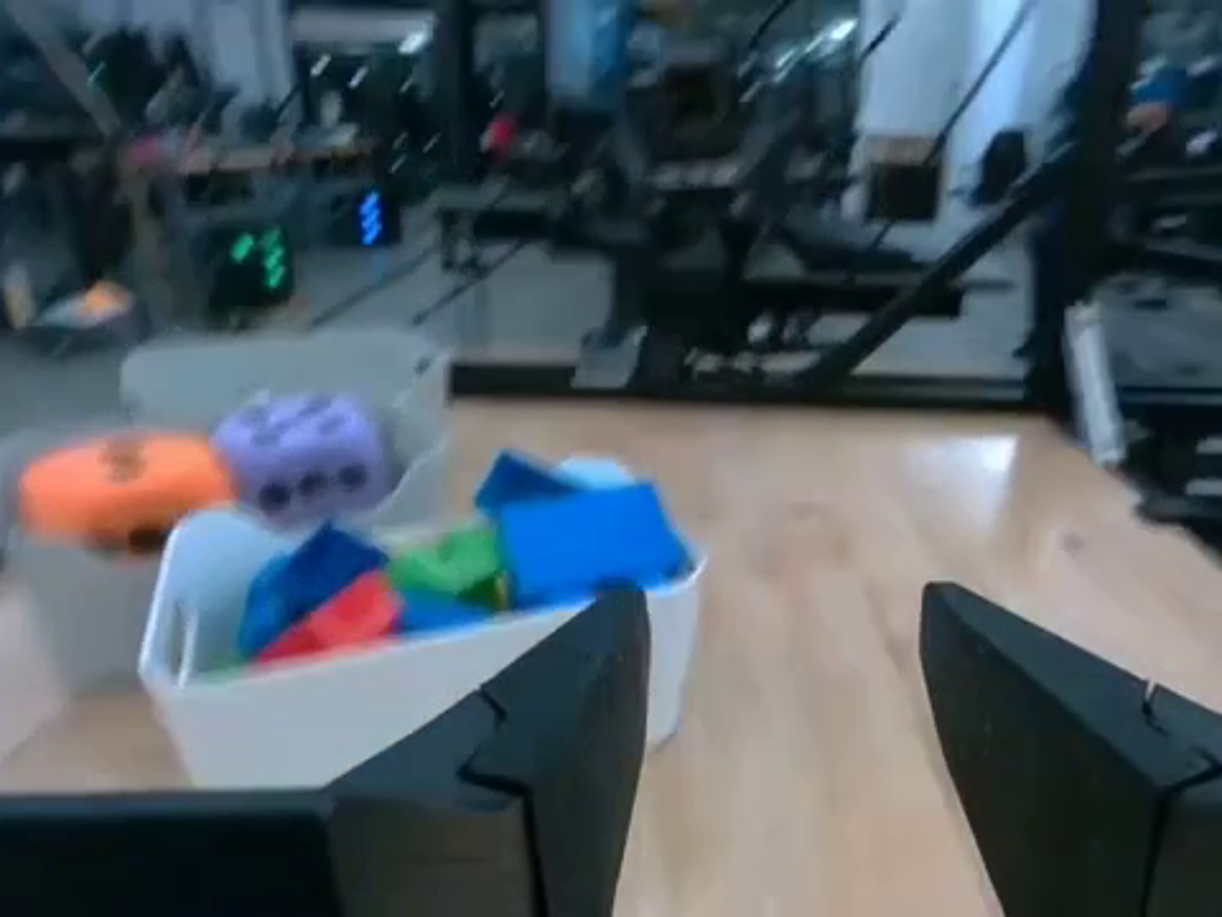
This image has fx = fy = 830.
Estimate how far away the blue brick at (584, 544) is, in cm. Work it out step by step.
Physical size ≈ 6.4 cm
Opposite edges: (507, 559), (672, 528)
Size in pixels = √((672 - 507)² + (559 - 528)²) = 168 px
Depth = focal length · physical size / size in pixels = 830 · 6.4 / 168 = 31.6 cm
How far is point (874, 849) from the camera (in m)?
0.297
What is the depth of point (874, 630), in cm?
42.9
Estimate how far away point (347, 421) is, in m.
0.459
